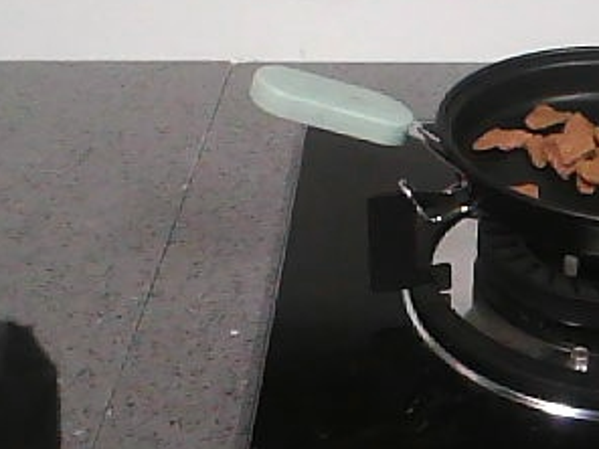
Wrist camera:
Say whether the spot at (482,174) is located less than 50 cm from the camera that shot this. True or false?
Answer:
true
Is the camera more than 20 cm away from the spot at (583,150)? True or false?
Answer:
true
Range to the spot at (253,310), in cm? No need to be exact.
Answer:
Around 46 cm.
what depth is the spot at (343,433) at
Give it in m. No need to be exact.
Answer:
0.39 m or so.
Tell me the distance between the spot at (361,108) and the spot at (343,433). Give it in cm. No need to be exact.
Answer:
13 cm or so.
